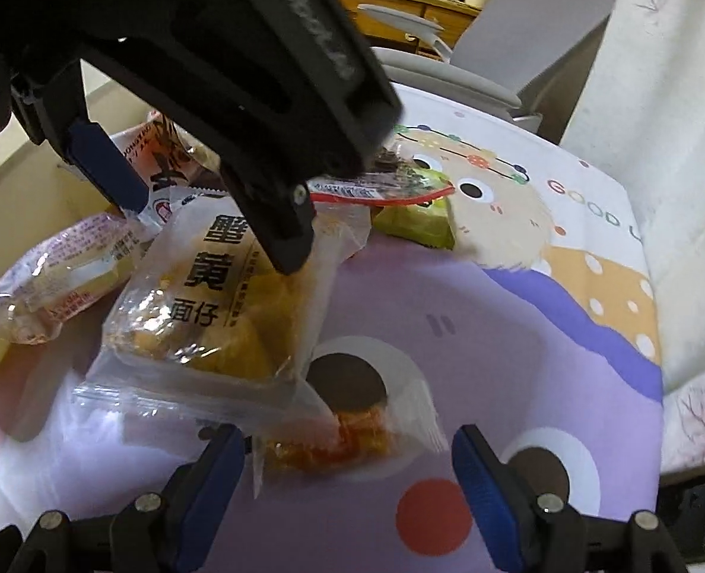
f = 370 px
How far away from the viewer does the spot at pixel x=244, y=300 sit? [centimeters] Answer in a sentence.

Seen from the camera, the spot at pixel x=244, y=300 lies at a depth of 12.7 centimeters.

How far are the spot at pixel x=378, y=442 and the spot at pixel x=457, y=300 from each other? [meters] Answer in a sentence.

The straight-line distance between the spot at pixel x=378, y=442 and the spot at pixel x=457, y=300 is 0.095 meters.

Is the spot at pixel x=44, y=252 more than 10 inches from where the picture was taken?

no

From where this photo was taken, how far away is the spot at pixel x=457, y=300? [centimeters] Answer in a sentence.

The camera is separated from the spot at pixel x=457, y=300 by 19.1 centimeters.

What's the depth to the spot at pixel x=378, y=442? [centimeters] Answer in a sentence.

From the lens, the spot at pixel x=378, y=442 is about 12.5 centimeters away.

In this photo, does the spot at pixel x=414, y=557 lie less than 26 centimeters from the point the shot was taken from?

yes

